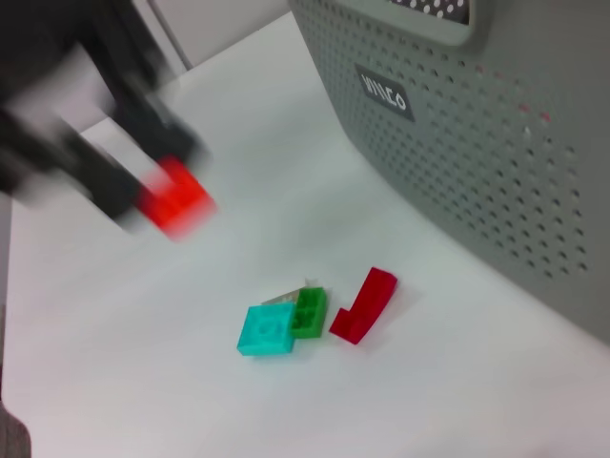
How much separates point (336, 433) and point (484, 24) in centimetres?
20.6

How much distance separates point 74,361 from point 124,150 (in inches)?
10.81

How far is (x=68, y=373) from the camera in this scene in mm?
411

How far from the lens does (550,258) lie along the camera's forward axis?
256 mm

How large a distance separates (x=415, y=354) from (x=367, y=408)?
39 mm

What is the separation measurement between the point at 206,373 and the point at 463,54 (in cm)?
24.4

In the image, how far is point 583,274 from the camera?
0.793 ft

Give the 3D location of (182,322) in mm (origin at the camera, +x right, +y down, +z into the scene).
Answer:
(-89, 62, 402)

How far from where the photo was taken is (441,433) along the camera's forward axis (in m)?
0.276

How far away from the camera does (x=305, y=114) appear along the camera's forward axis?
52.8 centimetres

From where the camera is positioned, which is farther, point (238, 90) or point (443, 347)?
point (238, 90)

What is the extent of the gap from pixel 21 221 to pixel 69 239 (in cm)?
9.8

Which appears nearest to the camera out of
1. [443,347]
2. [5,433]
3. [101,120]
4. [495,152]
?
[495,152]

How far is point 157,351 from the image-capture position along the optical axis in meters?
0.391

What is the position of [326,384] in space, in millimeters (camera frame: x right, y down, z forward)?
(9, 84, 320)

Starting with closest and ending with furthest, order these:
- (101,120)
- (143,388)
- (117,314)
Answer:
(143,388) < (117,314) < (101,120)

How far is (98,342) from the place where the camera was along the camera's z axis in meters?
0.422

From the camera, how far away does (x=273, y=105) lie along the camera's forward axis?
0.564 meters

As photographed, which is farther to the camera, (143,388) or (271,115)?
(271,115)

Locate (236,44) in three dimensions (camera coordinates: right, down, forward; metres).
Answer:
(-0.091, -0.230, 0.711)

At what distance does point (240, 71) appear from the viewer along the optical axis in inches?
25.62

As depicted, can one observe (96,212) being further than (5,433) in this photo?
No

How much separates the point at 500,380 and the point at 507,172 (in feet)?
0.347
